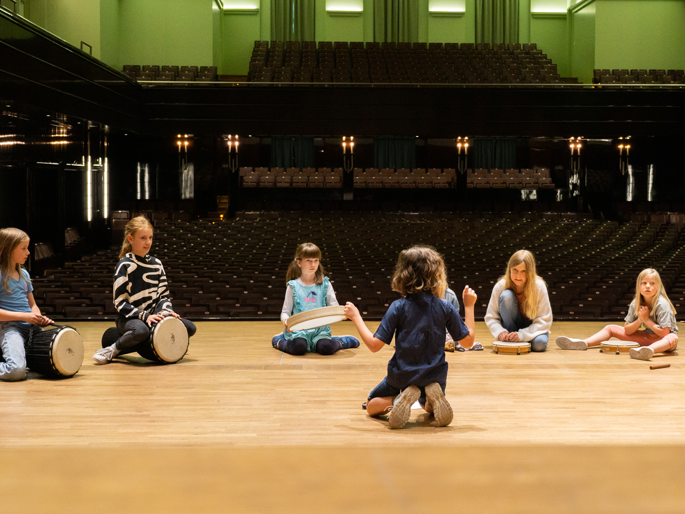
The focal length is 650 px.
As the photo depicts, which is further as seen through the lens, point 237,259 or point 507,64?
point 507,64

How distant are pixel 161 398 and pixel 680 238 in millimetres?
14534

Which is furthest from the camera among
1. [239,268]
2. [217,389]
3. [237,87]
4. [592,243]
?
[237,87]

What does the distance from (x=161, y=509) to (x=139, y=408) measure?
3.33m

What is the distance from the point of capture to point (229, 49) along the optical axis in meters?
24.1

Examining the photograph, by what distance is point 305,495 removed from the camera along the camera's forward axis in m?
0.89

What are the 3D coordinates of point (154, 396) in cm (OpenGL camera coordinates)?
(-123, -91, -424)

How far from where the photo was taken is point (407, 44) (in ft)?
74.2

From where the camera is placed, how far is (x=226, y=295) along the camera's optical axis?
8918mm

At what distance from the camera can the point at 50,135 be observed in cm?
1349

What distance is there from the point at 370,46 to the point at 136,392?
64.9ft

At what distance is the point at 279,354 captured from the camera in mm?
5821

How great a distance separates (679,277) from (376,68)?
42.2 feet

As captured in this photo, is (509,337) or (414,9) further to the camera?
(414,9)

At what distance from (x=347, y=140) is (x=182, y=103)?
599 centimetres

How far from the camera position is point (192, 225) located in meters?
15.6

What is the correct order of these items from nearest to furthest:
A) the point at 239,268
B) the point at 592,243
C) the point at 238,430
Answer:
1. the point at 238,430
2. the point at 239,268
3. the point at 592,243

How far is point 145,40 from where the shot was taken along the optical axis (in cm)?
2120

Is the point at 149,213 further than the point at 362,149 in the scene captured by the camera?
No

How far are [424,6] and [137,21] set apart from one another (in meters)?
10.5

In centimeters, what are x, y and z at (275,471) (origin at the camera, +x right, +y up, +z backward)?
(-9, -30, -92)

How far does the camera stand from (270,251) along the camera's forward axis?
12.7m

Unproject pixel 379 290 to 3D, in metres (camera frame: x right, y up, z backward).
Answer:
(0.52, -0.48, -9.33)
